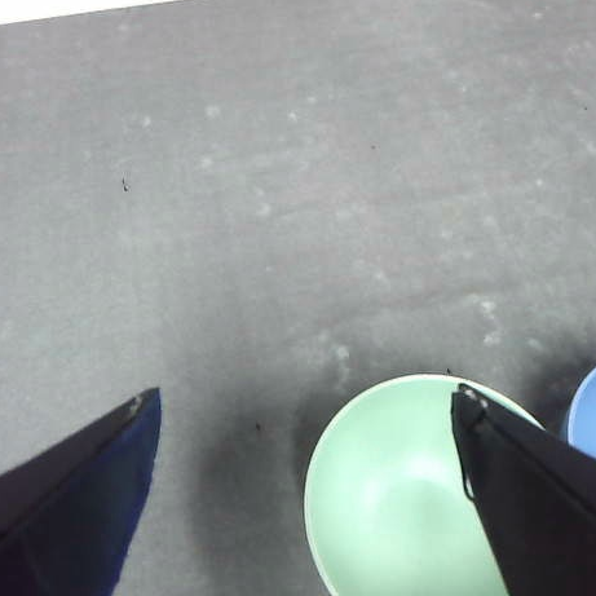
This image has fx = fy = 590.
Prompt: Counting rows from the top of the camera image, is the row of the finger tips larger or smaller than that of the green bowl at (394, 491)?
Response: Smaller.

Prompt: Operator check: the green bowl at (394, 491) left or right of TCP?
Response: Right.

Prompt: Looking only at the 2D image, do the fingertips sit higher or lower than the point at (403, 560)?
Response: Higher.

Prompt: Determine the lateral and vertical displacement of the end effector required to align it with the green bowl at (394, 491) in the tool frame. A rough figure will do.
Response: 0.06 m right, then 0.19 m down.

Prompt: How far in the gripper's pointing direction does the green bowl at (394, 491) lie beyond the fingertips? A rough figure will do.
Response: 0.20 m.

